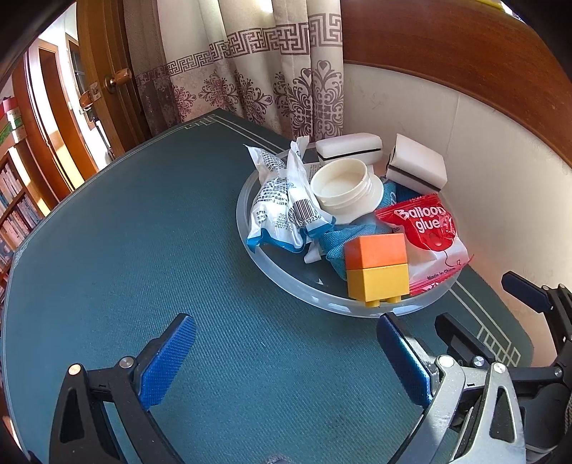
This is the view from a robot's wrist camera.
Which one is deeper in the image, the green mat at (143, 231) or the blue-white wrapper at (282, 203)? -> The green mat
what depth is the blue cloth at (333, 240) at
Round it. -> 16 cm
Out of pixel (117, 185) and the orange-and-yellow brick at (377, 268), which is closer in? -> The orange-and-yellow brick at (377, 268)
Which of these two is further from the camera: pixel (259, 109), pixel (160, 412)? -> Pixel (259, 109)
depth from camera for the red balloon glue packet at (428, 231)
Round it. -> 14 cm
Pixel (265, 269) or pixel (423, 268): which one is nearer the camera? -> Pixel (423, 268)
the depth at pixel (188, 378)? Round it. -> 14 cm
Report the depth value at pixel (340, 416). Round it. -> 12 cm
